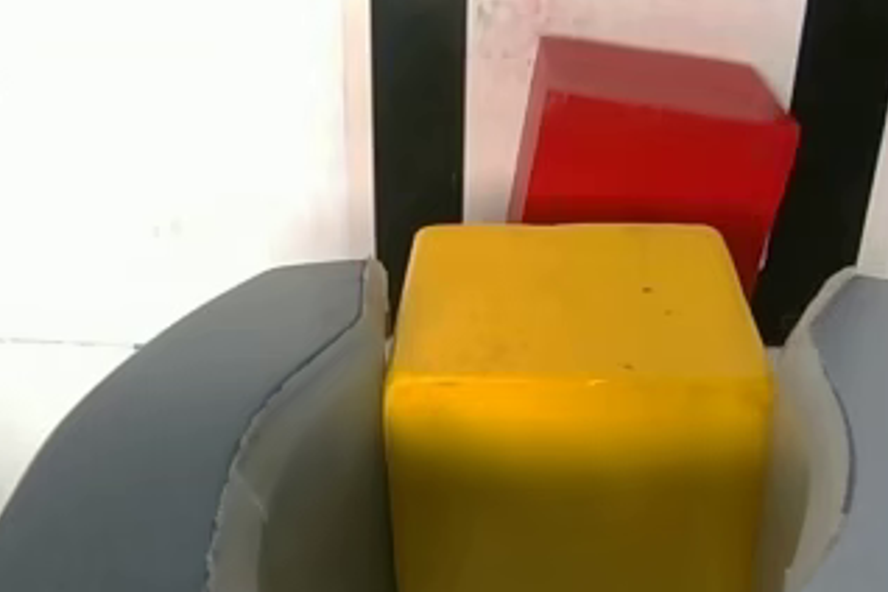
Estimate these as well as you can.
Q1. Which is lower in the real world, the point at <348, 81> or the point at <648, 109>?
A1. The point at <348, 81>.

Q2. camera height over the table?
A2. Roughly 0.210 m.

